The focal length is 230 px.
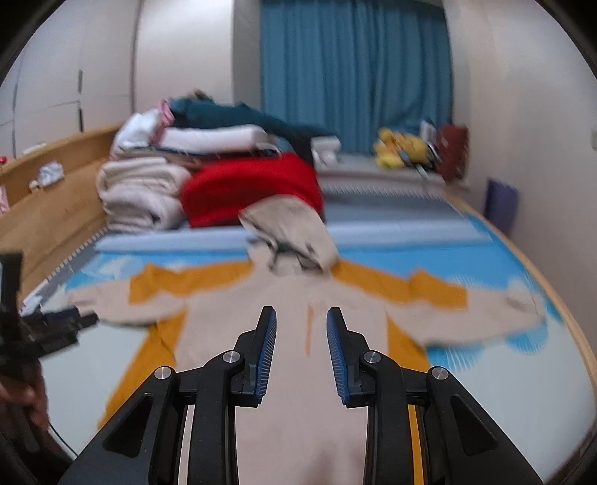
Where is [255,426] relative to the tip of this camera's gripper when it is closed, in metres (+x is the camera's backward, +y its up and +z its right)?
(-0.151, -0.236, -0.071)

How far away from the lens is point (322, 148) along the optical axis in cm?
125.0

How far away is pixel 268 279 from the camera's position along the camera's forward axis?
0.591 m

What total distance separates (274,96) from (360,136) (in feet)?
2.624

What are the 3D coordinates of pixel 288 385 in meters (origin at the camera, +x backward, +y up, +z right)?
(-0.352, -0.231, -0.019)

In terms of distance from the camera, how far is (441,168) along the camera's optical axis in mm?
1163

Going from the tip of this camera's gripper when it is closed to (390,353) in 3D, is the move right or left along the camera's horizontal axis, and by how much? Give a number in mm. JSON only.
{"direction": "right", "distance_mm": 179}

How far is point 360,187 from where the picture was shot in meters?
1.274

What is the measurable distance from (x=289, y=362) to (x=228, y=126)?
942mm

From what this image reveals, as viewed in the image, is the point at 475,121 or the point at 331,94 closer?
the point at 475,121

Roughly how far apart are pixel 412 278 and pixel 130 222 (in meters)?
1.173

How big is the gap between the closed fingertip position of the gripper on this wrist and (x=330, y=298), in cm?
42.7

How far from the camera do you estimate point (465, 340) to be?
391mm

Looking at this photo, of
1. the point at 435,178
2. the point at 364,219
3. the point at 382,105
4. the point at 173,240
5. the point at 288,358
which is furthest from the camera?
the point at 382,105

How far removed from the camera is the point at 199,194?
80.5 centimetres

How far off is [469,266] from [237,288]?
0.742 meters

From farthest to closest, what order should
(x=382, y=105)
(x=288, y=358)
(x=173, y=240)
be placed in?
1. (x=382, y=105)
2. (x=173, y=240)
3. (x=288, y=358)

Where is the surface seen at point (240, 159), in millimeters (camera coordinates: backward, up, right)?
(-837, 366, -234)

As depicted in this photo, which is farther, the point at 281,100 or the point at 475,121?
the point at 281,100

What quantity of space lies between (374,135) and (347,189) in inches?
31.22

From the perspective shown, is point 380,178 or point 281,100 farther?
point 281,100

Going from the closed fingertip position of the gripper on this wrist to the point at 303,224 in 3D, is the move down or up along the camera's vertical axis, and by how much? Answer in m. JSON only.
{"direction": "up", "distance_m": 0.126}

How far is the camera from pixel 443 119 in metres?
1.433

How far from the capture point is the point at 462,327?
42.2 cm

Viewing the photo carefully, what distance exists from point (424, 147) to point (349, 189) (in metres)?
0.558

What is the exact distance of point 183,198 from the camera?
816mm

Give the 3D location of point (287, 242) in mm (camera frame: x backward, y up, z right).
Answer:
(-719, 31, -39)
